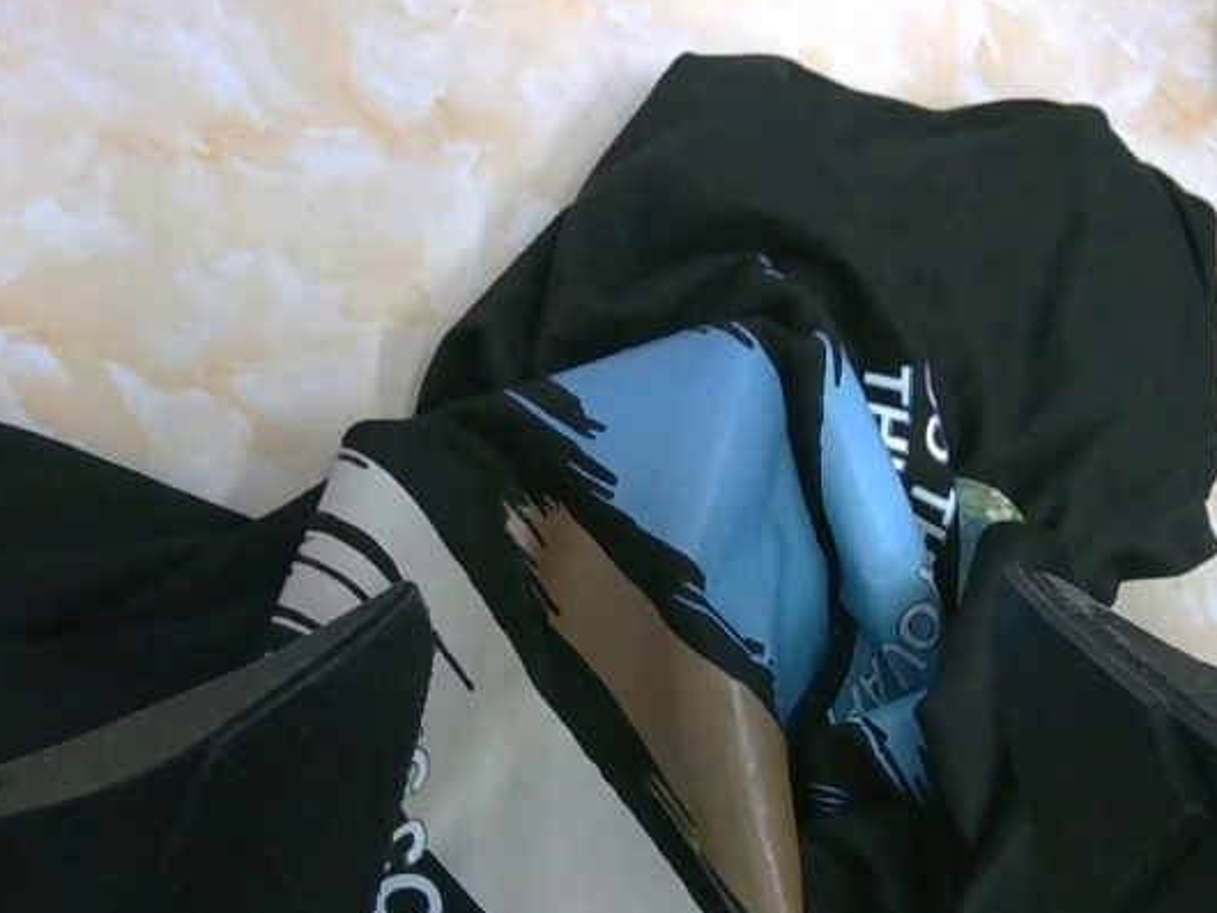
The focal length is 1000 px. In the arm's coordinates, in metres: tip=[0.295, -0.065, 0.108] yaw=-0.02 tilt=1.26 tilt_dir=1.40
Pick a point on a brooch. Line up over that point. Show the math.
Brooch: at (978, 511)
Going straight down, the gripper lands at: (595, 659)
Error right in the image ≈ 0.095 m
Error up in the image ≈ 0.043 m
Image right, in the arm's axes = (cos(yaw), sin(yaw)) = (cos(-0.02), sin(-0.02)) = (1.000, -0.020)
Image up, in the arm's axes = (-sin(yaw), cos(yaw)) = (0.020, 1.000)
Move = error right · image right + error up · image up = 0.095 · (1.000, -0.020) + 0.043 · (0.020, 1.000) = (0.096, 0.041) m
New position = tip + move = (0.295, -0.065) + (0.096, 0.041) = (0.391, -0.024) m
Length of the move = √(0.096² + 0.041²) = 0.104 m
Lined up before the move (within 0.02 m)? 0.104 ≥ 0.02, so no
